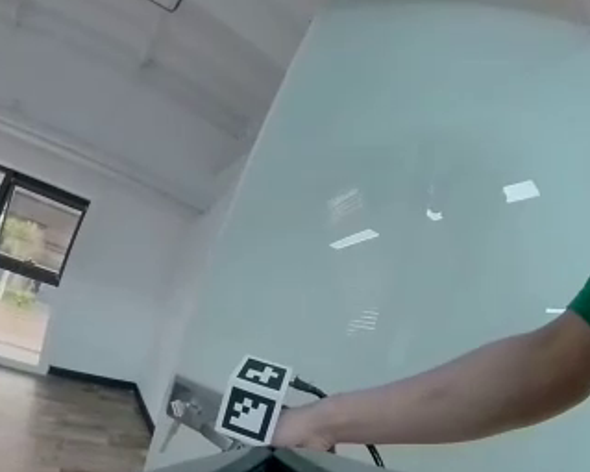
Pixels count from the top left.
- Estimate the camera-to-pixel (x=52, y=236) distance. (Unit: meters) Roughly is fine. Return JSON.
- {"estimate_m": 2.3}
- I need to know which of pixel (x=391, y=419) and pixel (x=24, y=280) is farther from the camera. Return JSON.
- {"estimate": "pixel (x=24, y=280)"}
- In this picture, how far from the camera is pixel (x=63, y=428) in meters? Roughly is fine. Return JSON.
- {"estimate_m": 1.3}
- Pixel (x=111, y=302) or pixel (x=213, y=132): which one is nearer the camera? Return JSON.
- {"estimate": "pixel (x=111, y=302)"}
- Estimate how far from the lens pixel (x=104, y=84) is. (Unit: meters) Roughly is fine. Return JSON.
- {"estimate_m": 2.4}
